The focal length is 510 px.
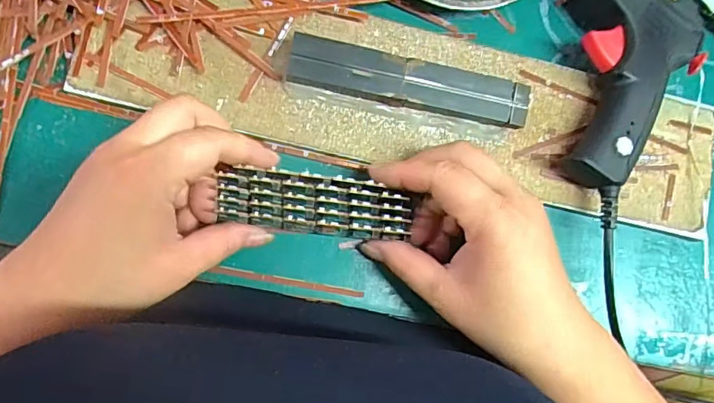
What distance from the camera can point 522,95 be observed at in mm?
297

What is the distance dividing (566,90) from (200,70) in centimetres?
22.4

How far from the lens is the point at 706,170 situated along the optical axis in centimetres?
33.1

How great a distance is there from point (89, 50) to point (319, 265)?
0.581ft

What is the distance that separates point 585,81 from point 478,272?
0.161m

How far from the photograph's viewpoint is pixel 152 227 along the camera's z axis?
0.229 m

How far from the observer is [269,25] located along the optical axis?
0.977 ft

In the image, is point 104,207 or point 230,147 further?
point 230,147

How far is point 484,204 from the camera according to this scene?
243mm

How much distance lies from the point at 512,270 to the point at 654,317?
0.153 m

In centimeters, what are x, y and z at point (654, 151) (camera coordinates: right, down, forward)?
(19.1, -3.2, 32.7)

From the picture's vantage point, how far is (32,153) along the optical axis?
286 mm

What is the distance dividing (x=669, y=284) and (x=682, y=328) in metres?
0.029

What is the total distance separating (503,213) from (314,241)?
11.2 centimetres

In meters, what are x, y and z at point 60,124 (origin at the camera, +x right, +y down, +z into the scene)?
(-0.168, -0.044, 0.289)

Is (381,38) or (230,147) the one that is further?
(381,38)

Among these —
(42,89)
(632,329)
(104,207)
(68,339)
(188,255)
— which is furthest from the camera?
(632,329)

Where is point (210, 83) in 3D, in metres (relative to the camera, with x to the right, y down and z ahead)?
(-0.084, -0.068, 0.293)

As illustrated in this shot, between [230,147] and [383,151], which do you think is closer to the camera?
[230,147]

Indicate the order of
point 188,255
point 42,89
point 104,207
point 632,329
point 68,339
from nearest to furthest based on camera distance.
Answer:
point 68,339, point 104,207, point 188,255, point 42,89, point 632,329

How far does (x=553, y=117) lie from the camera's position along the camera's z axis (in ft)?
1.054

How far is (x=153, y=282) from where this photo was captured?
236 mm

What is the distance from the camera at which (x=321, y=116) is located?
11.84 inches
